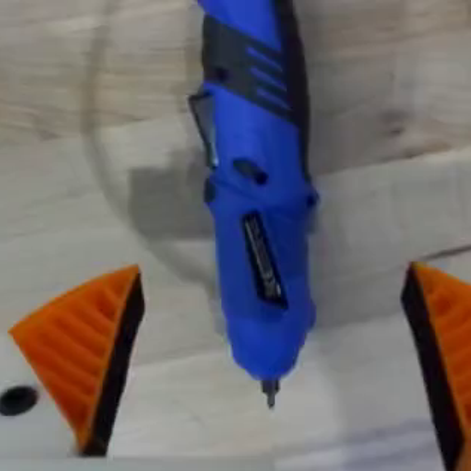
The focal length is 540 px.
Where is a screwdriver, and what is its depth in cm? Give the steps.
Pixel: (256, 193)
Edges: (209, 205), (317, 196)
Size in pixels = √((317 - 209)² + (205 - 196)²) = 108 px
True size ≈ 5.3 cm
Distance = focal length × true size / size in pixels = 540 × 5.3 / 108 = 26.5 cm
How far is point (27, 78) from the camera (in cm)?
26.5
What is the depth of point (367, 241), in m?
0.305
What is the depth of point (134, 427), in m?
0.339
